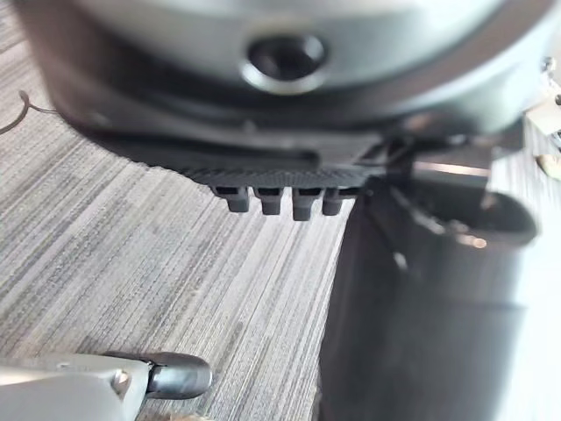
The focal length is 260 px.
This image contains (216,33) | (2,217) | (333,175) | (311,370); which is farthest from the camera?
(311,370)

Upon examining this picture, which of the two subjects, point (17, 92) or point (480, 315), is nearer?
point (480, 315)

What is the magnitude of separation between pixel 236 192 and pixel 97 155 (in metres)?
0.56

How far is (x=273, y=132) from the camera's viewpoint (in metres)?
0.05

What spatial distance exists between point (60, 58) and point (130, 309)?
55.0 cm

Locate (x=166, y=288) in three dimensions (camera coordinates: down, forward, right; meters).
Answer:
(0.126, 0.519, -0.249)

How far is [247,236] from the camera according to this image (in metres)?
0.61

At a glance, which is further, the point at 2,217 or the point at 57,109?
the point at 2,217

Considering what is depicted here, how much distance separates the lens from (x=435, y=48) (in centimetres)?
3.9

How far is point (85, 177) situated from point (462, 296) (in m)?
0.64

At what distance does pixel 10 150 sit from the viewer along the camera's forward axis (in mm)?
466

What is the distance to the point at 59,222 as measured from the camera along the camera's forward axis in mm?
471

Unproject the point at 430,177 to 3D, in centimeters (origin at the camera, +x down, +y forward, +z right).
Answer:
(-0.8, 4.5, 2.4)

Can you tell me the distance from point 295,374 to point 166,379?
0.940 ft

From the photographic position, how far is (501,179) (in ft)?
3.78

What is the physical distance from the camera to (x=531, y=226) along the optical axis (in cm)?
4.3

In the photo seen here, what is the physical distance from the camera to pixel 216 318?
0.54 meters

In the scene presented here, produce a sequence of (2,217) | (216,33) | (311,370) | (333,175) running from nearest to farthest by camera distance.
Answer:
(216,33), (333,175), (2,217), (311,370)

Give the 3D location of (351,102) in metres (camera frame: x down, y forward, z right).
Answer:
(-0.021, 0.044, 0.010)

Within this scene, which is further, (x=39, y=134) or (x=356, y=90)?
(x=39, y=134)

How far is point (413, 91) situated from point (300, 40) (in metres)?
0.02

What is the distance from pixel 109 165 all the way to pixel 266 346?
1.641 feet

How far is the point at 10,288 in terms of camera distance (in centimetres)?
42.1
